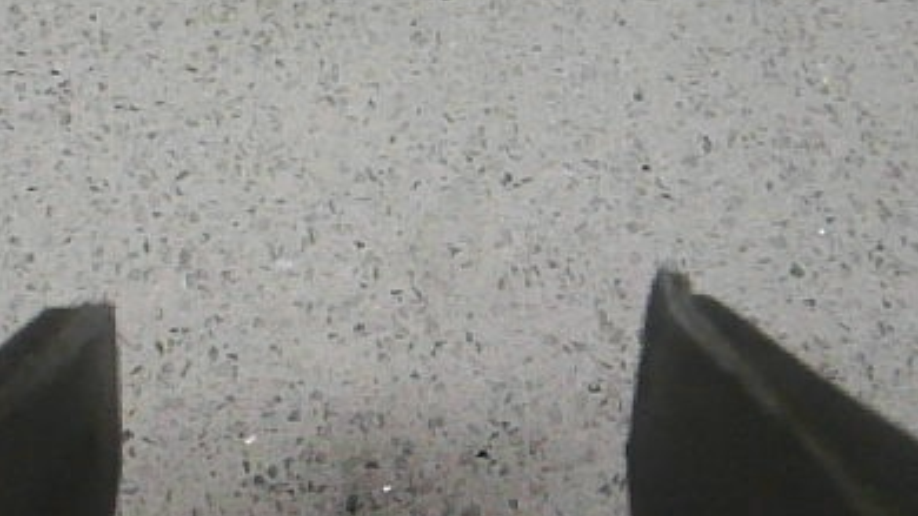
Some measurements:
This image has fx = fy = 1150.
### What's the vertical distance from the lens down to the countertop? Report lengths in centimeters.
24.9

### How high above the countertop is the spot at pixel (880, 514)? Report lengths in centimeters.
17.1

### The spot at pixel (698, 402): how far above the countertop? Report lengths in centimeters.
14.9

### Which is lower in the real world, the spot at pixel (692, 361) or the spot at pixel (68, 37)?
spot at pixel (68, 37)

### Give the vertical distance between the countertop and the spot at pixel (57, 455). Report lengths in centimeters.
14.9

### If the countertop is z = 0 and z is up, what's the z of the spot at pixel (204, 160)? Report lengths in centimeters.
0.0

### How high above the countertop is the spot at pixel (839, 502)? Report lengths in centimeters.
16.7

